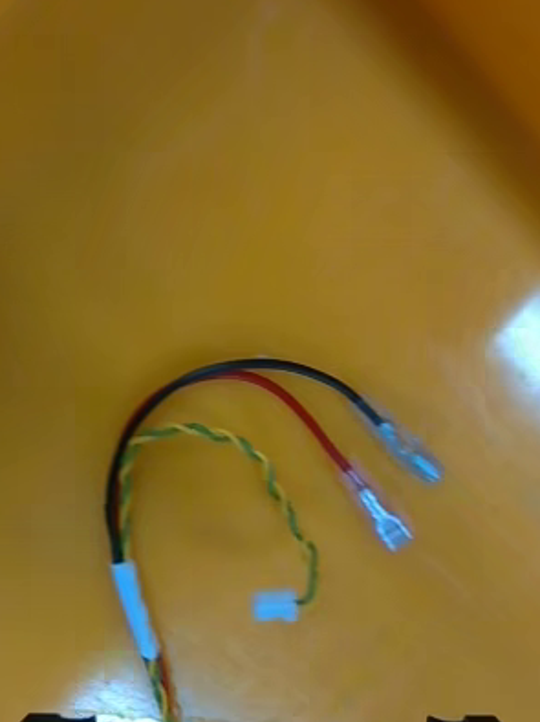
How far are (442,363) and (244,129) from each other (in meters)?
0.059

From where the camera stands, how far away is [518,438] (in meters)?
0.150

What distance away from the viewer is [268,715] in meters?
0.164

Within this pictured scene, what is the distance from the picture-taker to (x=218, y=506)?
15.0cm

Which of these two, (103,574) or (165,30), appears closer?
(165,30)

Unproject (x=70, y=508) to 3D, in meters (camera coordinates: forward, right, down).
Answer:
(0.148, -0.041, 0.031)

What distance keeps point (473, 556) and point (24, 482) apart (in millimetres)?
96

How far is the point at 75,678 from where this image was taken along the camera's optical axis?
0.159m

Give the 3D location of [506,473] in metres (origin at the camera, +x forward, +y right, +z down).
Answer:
(0.152, 0.050, 0.024)

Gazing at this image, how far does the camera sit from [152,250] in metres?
0.136

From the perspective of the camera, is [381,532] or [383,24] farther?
[381,532]

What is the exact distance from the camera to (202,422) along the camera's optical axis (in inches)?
5.71

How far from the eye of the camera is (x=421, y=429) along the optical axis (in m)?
0.148

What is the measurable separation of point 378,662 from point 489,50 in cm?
12.8

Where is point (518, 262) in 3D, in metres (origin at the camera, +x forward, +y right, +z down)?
(0.140, 0.048, -0.019)

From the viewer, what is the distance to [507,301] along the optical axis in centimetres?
14.2

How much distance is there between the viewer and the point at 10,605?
154mm

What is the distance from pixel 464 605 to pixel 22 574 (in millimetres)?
97

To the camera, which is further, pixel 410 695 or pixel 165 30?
pixel 410 695
